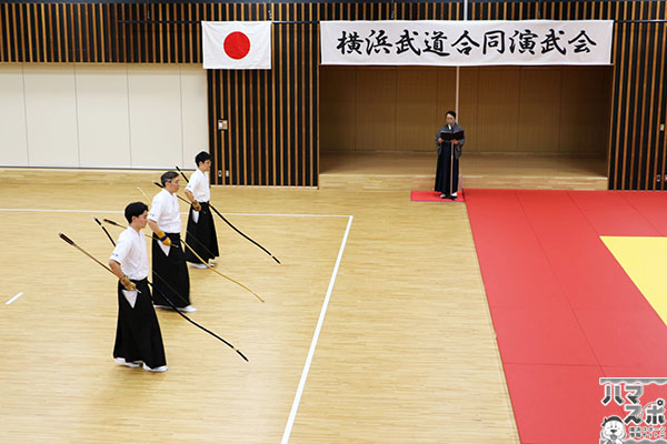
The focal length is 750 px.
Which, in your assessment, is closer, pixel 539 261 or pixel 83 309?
pixel 83 309

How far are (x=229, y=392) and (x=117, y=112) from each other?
397 inches

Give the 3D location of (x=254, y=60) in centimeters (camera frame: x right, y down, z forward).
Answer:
(-151, -307, 1412)

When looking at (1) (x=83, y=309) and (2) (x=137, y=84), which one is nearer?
(1) (x=83, y=309)

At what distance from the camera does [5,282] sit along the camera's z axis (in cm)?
912

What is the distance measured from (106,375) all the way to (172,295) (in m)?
1.66

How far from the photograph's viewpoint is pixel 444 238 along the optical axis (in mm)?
11109

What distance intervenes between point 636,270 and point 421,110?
9.03 metres

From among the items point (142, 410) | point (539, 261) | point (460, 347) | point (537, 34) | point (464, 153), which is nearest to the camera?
point (142, 410)

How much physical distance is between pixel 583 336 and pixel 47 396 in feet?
16.4

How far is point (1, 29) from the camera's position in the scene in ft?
48.2

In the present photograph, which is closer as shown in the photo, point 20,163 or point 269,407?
point 269,407

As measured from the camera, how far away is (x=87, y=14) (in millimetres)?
14414

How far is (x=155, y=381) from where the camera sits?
6586mm

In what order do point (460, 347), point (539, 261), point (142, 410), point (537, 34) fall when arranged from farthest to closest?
1. point (537, 34)
2. point (539, 261)
3. point (460, 347)
4. point (142, 410)

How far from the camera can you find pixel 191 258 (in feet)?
32.1

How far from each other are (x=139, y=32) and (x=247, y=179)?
11.5ft

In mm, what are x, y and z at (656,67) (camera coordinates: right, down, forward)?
(5945, -2855, 13719)

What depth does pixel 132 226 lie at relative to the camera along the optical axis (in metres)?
6.43

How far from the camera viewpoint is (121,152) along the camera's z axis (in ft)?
49.9

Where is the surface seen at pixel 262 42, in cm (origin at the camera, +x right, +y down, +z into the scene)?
(-133, -338, 1405)

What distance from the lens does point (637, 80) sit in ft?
45.4

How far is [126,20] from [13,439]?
10.5 meters
